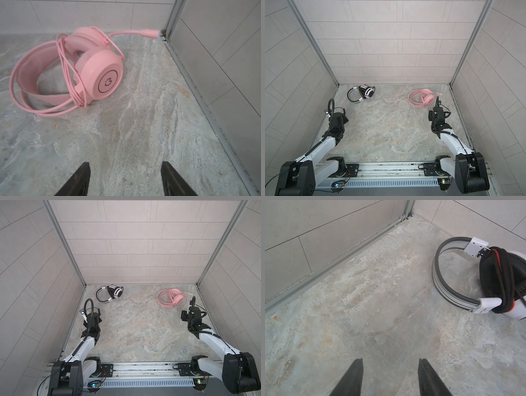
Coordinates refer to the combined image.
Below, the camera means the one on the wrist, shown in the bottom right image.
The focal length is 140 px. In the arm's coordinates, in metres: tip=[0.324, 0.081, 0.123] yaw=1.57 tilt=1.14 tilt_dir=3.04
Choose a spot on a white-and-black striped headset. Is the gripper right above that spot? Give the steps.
White-and-black striped headset: pixel (486, 281)
Where the gripper would land: (370, 385)
Error right in the image ≈ 0.241 m
Error up in the image ≈ 0.177 m
Image right, in the arm's axes = (cos(yaw), sin(yaw)) = (cos(1.57), sin(1.57)) = (0.001, 1.000)
Image up, in the arm's axes = (-sin(yaw), cos(yaw)) = (-1.000, 0.001)
Move = error right × image right + error up × image up = 0.241 × (0.001, 1.000) + 0.177 × (-1.000, 0.001) = (-0.177, 0.241) m
Goal = tip + move = (0.324, 0.081) + (-0.177, 0.241) = (0.147, 0.322) m
Length of the move = √((-0.177)² + 0.241²) = 0.299 m
Lined up (within 0.02 m)? 0.299 ≥ 0.02, so no
